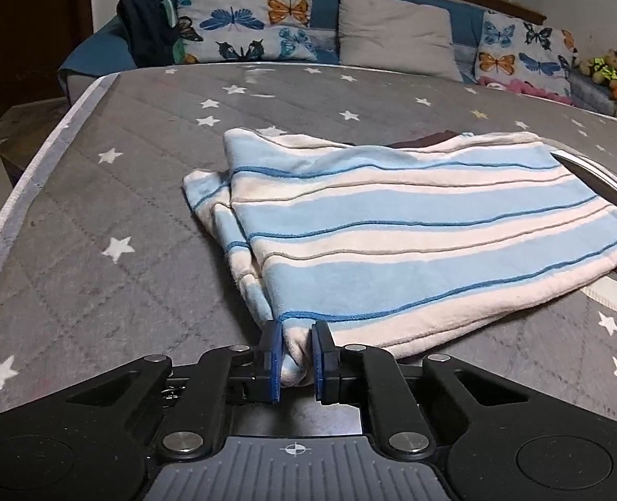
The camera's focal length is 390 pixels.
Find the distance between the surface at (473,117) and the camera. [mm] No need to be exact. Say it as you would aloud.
four hundred thirty-six millimetres
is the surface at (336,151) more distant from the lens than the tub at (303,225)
not visible
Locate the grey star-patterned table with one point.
(102,220)
